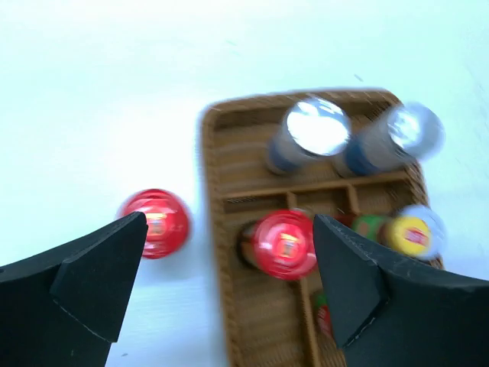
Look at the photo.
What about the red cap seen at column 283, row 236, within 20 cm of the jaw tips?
yes
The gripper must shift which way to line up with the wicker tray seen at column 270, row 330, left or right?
Right.
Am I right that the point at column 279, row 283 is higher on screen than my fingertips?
No.
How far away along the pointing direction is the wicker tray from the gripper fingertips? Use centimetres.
I'd say 2.3 cm.
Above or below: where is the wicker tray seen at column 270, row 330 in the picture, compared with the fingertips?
The wicker tray seen at column 270, row 330 appears below the fingertips in the picture.
